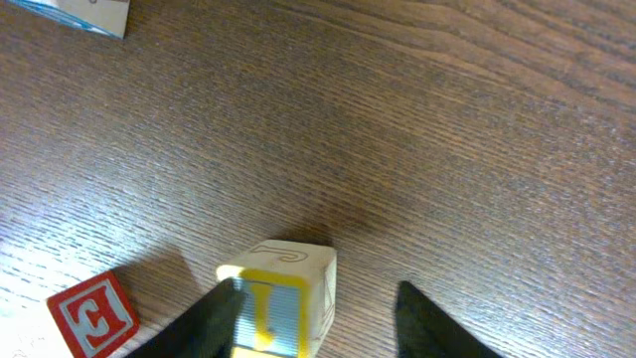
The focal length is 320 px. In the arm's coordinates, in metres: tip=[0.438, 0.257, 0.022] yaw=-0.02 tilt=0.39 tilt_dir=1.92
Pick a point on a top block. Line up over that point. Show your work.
Top block: pixel (283, 271)
Where the gripper would land: (314, 296)
Offset right in the image ≈ -0.008 m
Offset up in the image ≈ 0.008 m
Image right, in the arm's axes = (cos(yaw), sin(yaw)) = (cos(-0.02), sin(-0.02)) = (1.000, -0.020)
Image up, in the arm's axes = (-sin(yaw), cos(yaw)) = (0.020, 1.000)
Move = offset right × image right + offset up × image up = -0.008 × (1.000, -0.020) + 0.008 × (0.020, 1.000) = (-0.008, 0.008) m
Goal = tip + move = (0.438, 0.257) + (-0.008, 0.008) = (0.430, 0.265) m
Length of the move = √((-0.008)² + 0.008²) = 0.011 m
Lined up already (within 0.02 m)? 0.011 < 0.02, so yes
